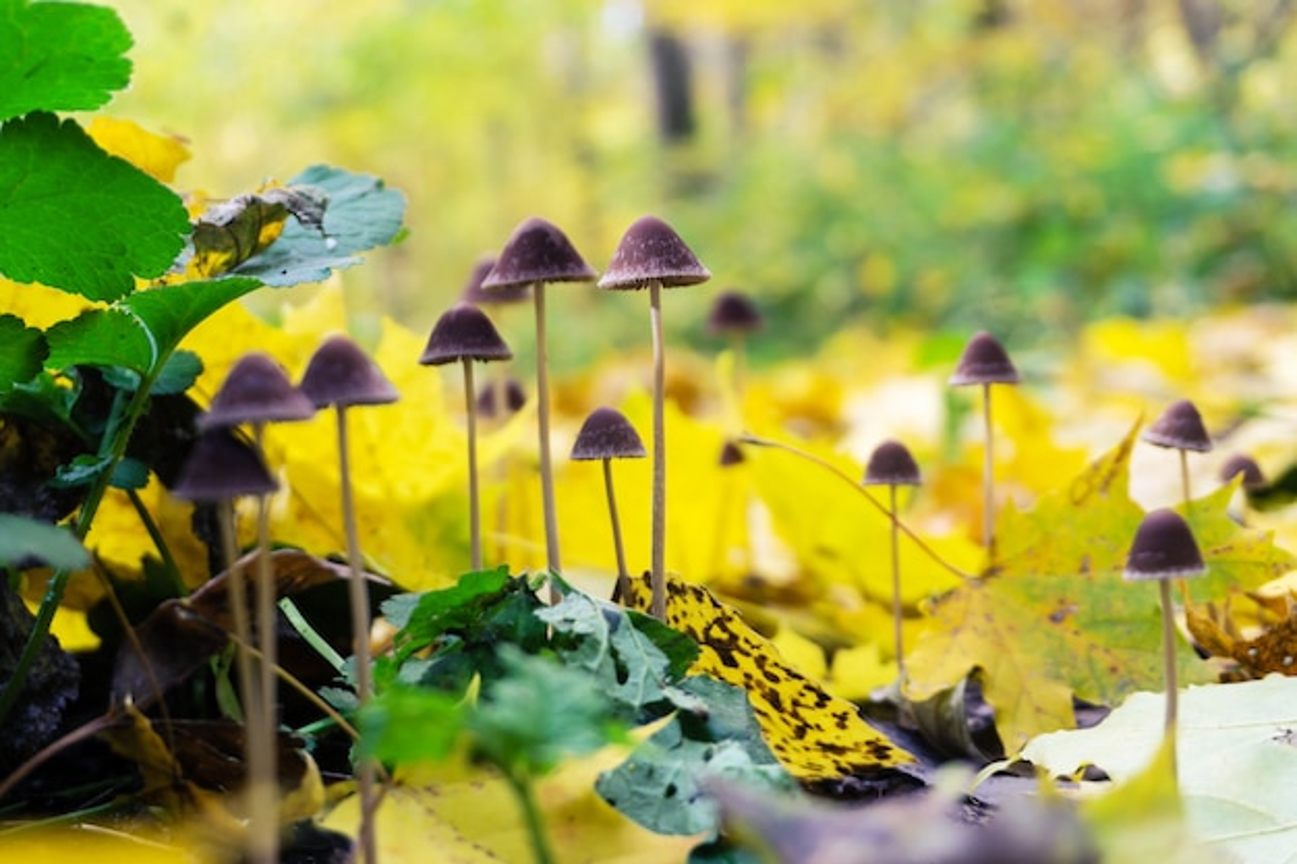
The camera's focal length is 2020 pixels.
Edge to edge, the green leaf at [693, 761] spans 3.3 centimeters.
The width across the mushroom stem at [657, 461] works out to 0.3 centimeters.
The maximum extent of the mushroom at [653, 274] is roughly 9.5 centimeters.
